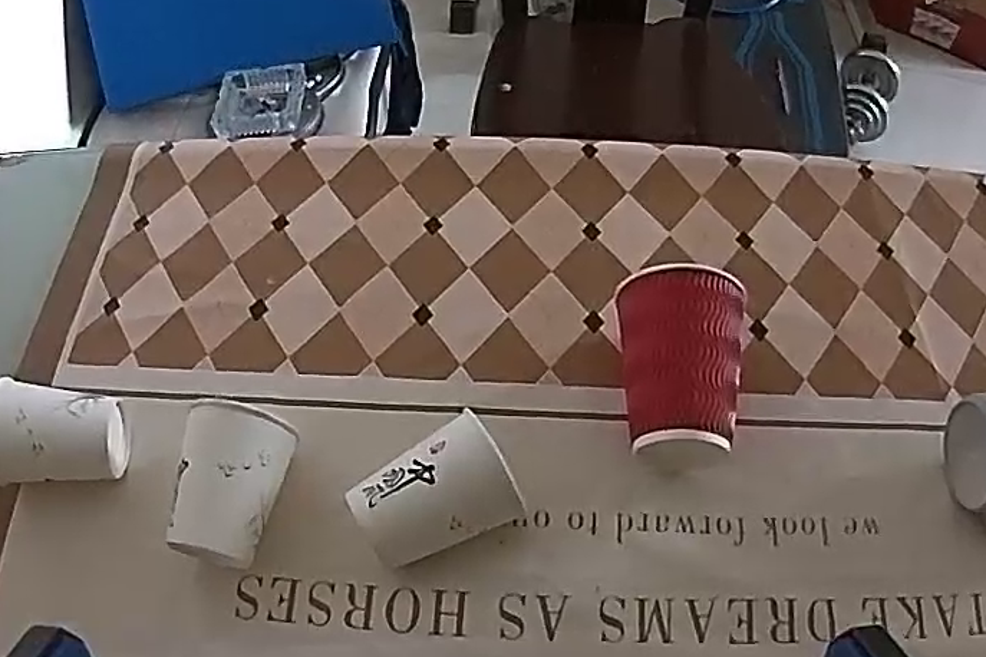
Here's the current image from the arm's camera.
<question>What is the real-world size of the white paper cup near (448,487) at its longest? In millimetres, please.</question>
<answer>91 mm.</answer>
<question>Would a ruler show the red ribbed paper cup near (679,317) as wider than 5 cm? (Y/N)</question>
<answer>Y.</answer>
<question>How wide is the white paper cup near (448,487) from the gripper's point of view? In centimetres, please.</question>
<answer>6.0 cm.</answer>
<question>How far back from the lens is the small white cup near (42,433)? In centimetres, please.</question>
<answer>52.9 cm.</answer>
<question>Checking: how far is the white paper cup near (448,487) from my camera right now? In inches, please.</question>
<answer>19.6 in.</answer>
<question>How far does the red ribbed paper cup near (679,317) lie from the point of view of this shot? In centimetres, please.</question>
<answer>53.4 cm.</answer>
